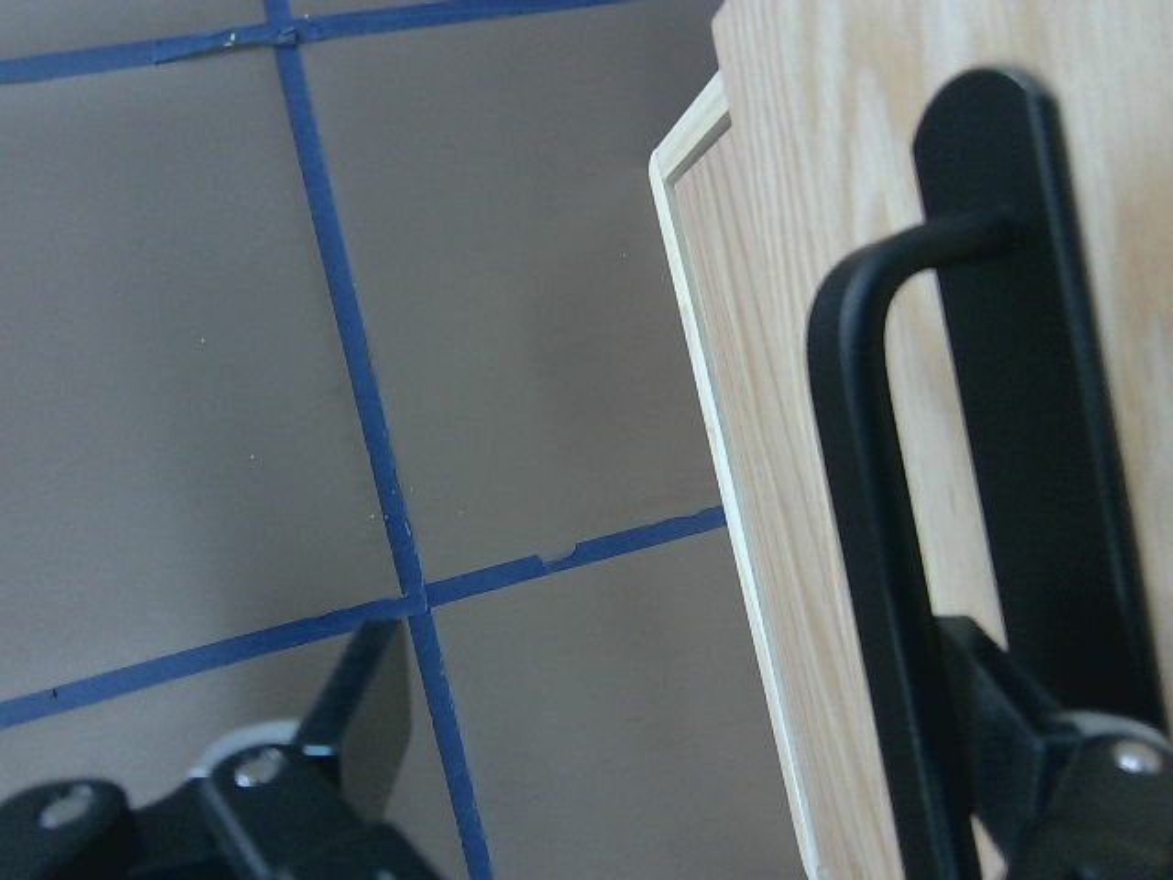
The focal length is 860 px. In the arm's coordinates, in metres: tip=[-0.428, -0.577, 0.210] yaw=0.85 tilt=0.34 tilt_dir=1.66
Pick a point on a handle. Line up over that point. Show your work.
Handle: pixel (880, 550)
Going straight down, the gripper lands at: (523, 548)
Gap right in the image ≈ 0.024 m
Gap up in the image ≈ 0.020 m
Image right, in the arm's axes = (cos(yaw), sin(yaw)) = (cos(0.85), sin(0.85)) = (0.660, 0.751)
Image up, in the arm's axes = (-sin(yaw), cos(yaw)) = (-0.751, 0.660)
Move = gap right × image right + gap up × image up = 0.024 × (0.660, 0.751) + 0.020 × (-0.751, 0.660) = (0.001, 0.031) m
Goal = tip + move = (-0.428, -0.577) + (0.001, 0.031) = (-0.427, -0.546) m
Distance to move = √(0.001² + 0.031²) = 0.031 m
Lined up to begin with (within 0.02 m)? 0.031 ≥ 0.02, so no
